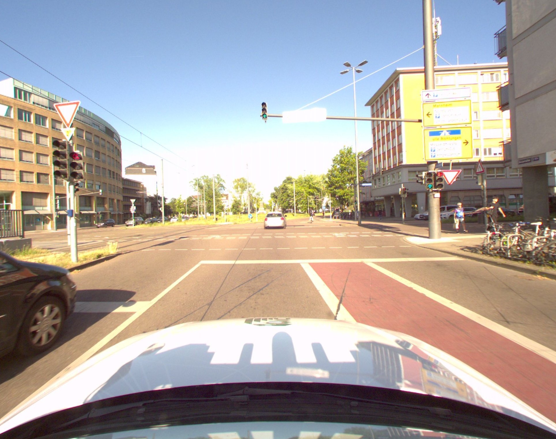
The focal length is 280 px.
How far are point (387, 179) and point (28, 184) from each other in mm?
62366

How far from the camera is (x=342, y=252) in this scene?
10067mm

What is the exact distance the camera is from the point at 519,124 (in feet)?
44.3

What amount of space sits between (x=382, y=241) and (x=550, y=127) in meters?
8.07

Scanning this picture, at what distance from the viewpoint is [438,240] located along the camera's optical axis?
503 inches

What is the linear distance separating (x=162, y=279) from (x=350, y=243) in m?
8.64

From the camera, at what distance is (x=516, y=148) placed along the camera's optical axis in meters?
13.8

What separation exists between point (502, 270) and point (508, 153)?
10.6 metres

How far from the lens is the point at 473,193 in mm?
44195

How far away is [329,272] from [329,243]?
5943 mm

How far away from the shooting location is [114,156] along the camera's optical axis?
72.3 meters

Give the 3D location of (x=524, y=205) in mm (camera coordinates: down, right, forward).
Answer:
(-684, 11369, 13622)

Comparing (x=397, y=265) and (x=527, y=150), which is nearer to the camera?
(x=397, y=265)

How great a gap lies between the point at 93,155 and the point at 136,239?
5747 cm

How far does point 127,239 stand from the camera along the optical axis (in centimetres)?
1678

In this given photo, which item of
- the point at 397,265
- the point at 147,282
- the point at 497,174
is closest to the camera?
the point at 147,282

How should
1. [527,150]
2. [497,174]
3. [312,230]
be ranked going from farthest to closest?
[497,174]
[312,230]
[527,150]

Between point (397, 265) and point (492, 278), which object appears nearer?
point (492, 278)

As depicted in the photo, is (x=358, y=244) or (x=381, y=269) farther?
(x=358, y=244)

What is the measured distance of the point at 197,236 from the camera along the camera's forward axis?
1693cm

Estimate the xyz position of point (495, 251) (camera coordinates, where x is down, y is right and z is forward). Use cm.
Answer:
(94, 646, 879)

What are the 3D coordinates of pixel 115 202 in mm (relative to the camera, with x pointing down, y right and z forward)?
(-4402, -42939, 71674)

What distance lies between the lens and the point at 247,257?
9203 mm
